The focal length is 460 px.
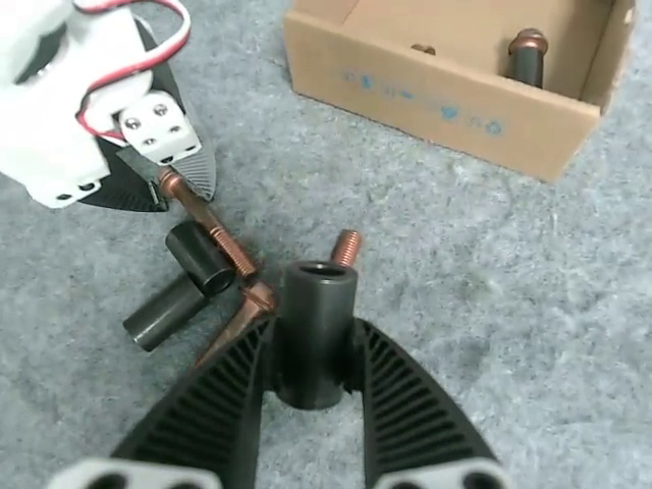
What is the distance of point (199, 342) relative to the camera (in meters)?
0.205

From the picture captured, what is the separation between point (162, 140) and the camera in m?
0.164

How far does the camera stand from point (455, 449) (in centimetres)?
8.0

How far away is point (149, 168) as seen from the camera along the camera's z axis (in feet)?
0.806

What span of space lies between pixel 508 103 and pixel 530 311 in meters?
0.091

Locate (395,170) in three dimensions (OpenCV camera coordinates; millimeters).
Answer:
(30, -39, 239)

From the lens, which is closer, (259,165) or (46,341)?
(46,341)

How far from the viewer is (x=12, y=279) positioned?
0.730 feet

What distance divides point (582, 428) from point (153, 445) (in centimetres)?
16.7

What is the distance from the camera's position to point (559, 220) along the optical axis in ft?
0.729

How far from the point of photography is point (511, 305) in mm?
205

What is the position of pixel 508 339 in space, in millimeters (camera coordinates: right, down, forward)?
(73, 41, 198)

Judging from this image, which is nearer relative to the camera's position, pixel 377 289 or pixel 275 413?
pixel 275 413

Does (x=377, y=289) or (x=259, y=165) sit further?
(x=259, y=165)

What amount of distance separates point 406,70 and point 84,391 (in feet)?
0.659

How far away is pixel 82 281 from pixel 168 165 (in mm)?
70

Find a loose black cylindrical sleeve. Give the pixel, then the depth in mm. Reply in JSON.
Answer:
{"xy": [199, 258], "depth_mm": 207}

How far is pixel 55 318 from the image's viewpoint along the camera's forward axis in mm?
213
